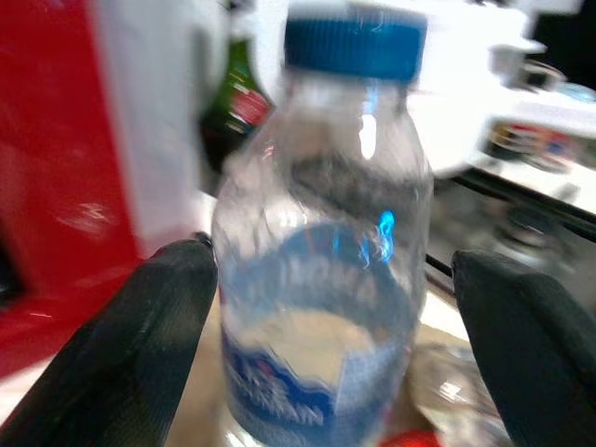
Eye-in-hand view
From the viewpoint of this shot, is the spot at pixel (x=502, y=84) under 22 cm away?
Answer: no
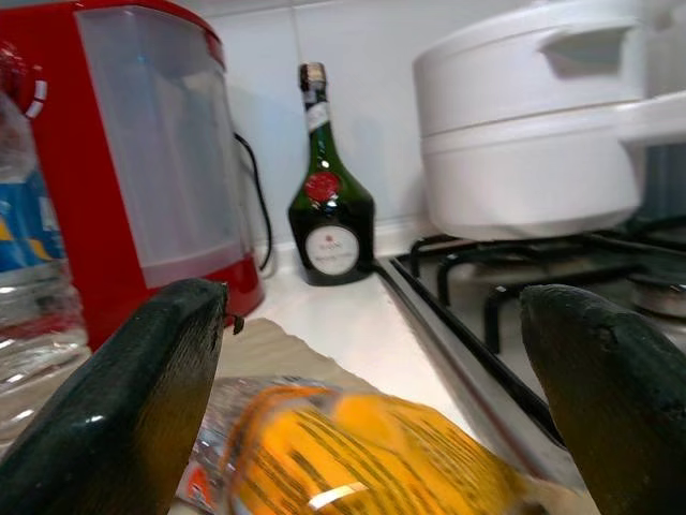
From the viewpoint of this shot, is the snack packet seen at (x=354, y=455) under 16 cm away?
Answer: yes
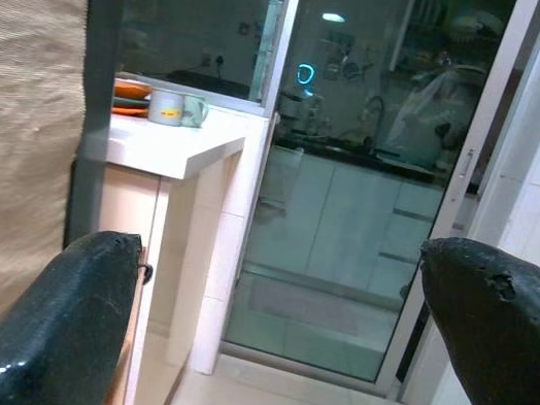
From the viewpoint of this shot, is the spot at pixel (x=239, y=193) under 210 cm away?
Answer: yes
